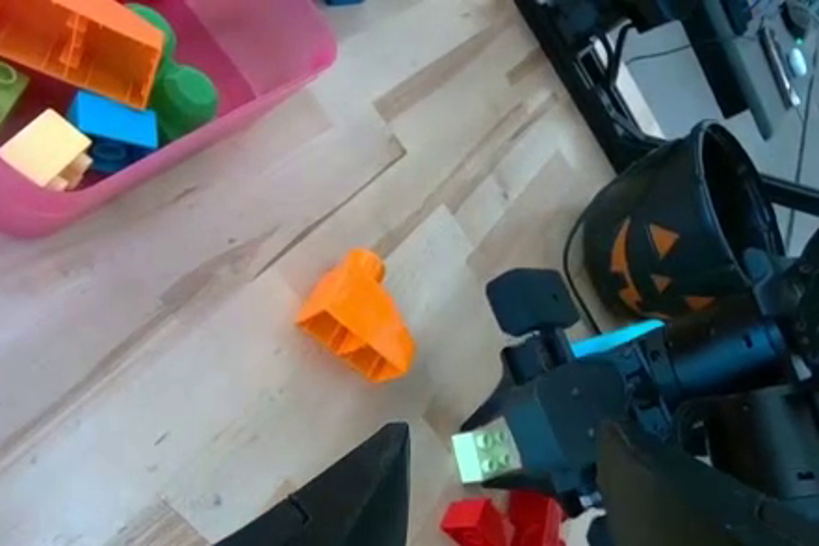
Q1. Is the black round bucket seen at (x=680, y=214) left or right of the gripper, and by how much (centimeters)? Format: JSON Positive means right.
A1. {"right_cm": 16.9}

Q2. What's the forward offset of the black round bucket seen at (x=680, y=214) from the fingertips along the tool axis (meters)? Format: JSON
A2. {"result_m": 0.392}

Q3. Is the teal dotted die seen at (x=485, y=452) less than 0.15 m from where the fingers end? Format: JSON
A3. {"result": false}

